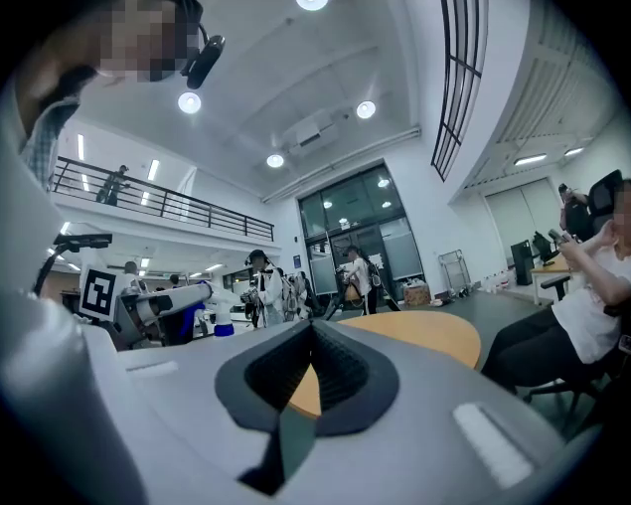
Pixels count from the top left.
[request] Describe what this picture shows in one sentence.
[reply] A fisheye view from a gripper shows a bright, high-ceilinged indoor space with several people, some robotic equipment and an upper level behind a railing.
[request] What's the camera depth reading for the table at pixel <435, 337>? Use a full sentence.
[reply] The z-distance from the camera to the table at pixel <435, 337> is 0.47 m.
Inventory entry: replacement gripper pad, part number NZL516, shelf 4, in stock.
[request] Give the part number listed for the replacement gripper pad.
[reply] NZL516
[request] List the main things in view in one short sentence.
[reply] In view are dark gripper fingers, a rounded wooden-coloured tabletop, several people, ceiling lights, railings, a large window and a patterned marker.
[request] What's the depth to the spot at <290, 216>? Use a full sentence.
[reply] From where the picture was taken, the spot at <290, 216> is about 4.78 m away.
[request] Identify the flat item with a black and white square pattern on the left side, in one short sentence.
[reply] It is a square fiducial marker, a printed tag that cameras can detect.
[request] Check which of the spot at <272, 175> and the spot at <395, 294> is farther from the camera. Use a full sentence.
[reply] Ranking the spot at <272, 175> and the spot at <395, 294> by depth, the farther comes out as the spot at <272, 175>.
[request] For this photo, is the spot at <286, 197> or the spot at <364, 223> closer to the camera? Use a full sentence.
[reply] Depth-wise, of the spot at <286, 197> and the spot at <364, 223>, the nearer is the spot at <364, 223>.
